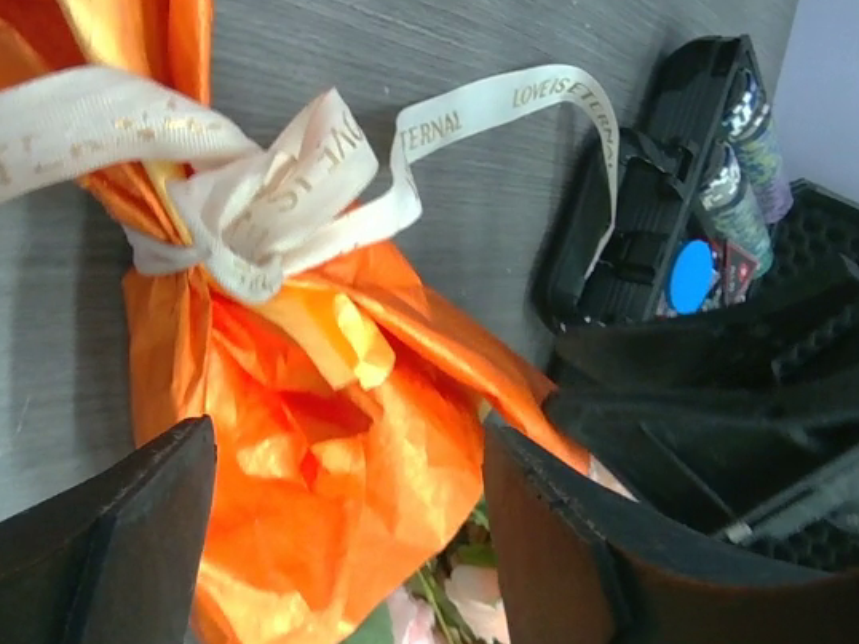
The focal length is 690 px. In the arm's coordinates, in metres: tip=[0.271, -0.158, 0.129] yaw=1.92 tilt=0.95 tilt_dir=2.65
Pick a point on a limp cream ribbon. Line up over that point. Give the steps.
Limp cream ribbon: pixel (45, 122)
Spot straight below the gripper: (165, 363)
Offset right in the picture ≈ -0.034 m
Offset up in the picture ≈ 0.065 m
Picture right, in the arm's axes = (cos(yaw), sin(yaw)) = (cos(1.92), sin(1.92)) = (-0.342, 0.940)
Picture up, in the arm's axes = (-sin(yaw), cos(yaw)) = (-0.940, -0.342)
Move = offset right × picture right + offset up × picture up = -0.034 × (-0.342, 0.940) + 0.065 × (-0.940, -0.342) = (-0.049, -0.054) m
Target = tip + move = (0.271, -0.158) + (-0.049, -0.054) = (0.222, -0.212) m
Length of the move = √((-0.049)² + (-0.054)²) = 0.073 m
Already lined up (within 0.02 m)? 0.073 ≥ 0.02, so no
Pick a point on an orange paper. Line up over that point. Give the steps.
Orange paper: pixel (345, 377)
Spot straight below the gripper: (165, 363)
Offset right in the picture ≈ 0.045 m
Offset up in the picture ≈ -0.009 m
Picture right, in the arm's axes = (cos(yaw), sin(yaw)) = (cos(1.92), sin(1.92)) = (-0.342, 0.940)
Picture up, in the arm's axes = (-sin(yaw), cos(yaw)) = (-0.940, -0.342)
Move = offset right × picture right + offset up × picture up = 0.045 × (-0.342, 0.940) + (-0.009) × (-0.940, -0.342) = (-0.007, 0.045) m
Target = tip + move = (0.271, -0.158) + (-0.007, 0.045) = (0.264, -0.113) m
Length of the move = √((-0.007)² + 0.045²) = 0.046 m
Already lined up (within 0.02 m)? 0.046 ≥ 0.02, so no
